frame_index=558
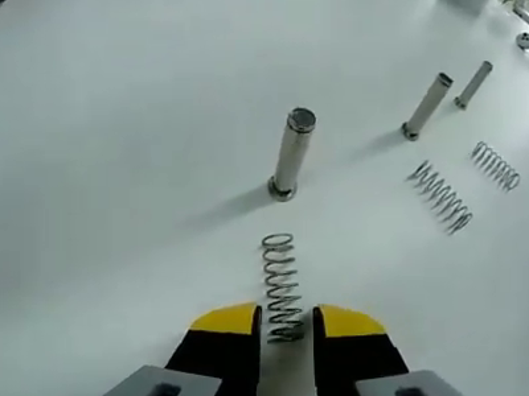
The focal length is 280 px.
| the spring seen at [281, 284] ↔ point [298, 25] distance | 0.260 m |
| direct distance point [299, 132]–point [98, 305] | 0.130 m |
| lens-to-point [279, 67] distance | 0.214 m |
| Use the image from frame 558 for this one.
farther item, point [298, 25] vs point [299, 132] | point [298, 25] |
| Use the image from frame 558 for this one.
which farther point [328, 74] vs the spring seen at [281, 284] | point [328, 74] |
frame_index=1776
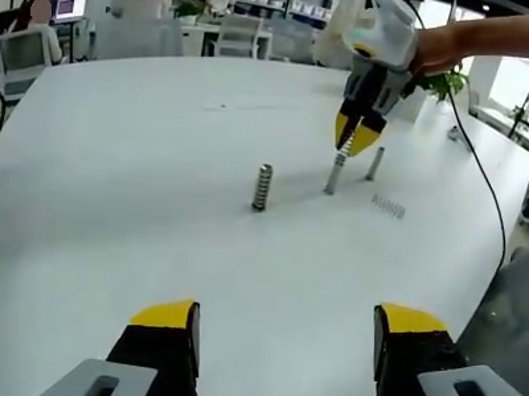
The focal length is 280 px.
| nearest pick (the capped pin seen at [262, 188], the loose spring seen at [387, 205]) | the capped pin |
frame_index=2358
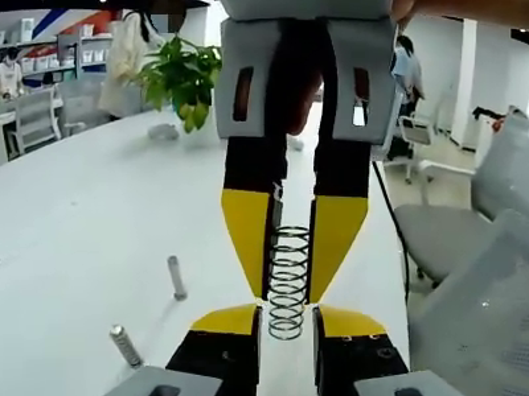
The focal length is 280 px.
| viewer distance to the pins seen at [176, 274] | 0.287 m |
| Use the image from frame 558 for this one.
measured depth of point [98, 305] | 0.119 m |
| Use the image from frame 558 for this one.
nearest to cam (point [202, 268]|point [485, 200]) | point [202, 268] |
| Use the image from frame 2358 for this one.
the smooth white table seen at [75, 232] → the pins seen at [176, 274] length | 0.254 m |
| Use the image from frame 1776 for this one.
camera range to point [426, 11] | 4.253 m |
